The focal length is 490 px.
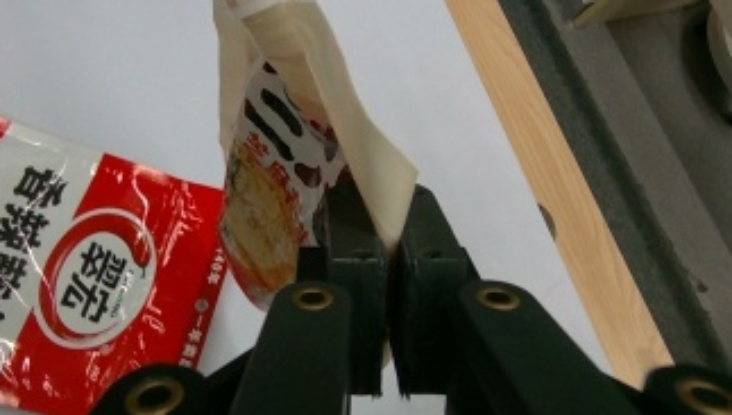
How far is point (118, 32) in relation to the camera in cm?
34.3

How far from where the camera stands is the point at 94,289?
289mm

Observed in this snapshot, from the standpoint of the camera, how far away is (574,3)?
1.452 meters

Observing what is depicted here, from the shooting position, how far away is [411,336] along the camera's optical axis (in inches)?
3.11

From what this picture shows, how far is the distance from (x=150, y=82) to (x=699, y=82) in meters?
1.780

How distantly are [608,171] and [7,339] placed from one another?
139.4 cm

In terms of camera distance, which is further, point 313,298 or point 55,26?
point 55,26

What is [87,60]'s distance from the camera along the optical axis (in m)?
0.328

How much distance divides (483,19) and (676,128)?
1274 mm

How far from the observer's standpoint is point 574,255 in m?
0.463

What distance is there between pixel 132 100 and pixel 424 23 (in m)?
0.267

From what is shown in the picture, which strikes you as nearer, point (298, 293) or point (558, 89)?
point (298, 293)

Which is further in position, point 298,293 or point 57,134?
point 57,134

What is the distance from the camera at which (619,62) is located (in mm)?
1507

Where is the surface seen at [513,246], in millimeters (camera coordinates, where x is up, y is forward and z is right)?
(-31, 417, 121)

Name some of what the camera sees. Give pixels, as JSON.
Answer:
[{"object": "pouch", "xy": [291, 173]}]

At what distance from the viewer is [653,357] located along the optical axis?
1.520ft

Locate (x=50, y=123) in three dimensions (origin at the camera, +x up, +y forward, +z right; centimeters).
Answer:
(5.5, 30.7, -20.8)
